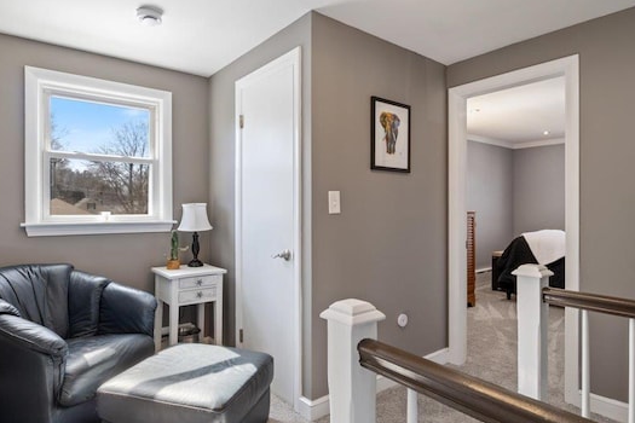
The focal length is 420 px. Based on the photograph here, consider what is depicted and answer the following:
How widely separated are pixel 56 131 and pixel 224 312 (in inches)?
70.2

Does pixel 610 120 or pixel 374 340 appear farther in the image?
pixel 610 120

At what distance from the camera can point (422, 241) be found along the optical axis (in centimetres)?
307

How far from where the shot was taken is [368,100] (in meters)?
2.66

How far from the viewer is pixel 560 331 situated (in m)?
3.96

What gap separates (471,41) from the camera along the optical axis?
2.82 meters

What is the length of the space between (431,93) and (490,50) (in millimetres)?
478

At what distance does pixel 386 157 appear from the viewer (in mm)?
2774

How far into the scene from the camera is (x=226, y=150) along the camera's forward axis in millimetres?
3234

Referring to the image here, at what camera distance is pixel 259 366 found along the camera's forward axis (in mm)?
2087

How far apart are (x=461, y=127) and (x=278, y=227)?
1.67 meters

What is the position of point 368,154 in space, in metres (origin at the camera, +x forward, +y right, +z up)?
(2.66, 0.32, 0.37)

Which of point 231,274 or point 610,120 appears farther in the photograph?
point 231,274

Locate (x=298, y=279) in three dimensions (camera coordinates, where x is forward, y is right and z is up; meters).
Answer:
(2.44, -0.12, -0.40)

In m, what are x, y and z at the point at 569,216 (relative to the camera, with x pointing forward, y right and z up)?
(2.61, 1.56, -0.03)

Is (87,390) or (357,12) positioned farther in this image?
(357,12)

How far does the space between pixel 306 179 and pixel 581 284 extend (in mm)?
1776

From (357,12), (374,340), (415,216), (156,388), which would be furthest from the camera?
(415,216)

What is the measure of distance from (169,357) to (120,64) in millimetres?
2177

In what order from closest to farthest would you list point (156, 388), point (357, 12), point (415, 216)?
point (156, 388), point (357, 12), point (415, 216)

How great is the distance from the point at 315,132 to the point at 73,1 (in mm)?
1477

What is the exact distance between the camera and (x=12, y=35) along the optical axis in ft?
8.62

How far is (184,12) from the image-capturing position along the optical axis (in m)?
2.36
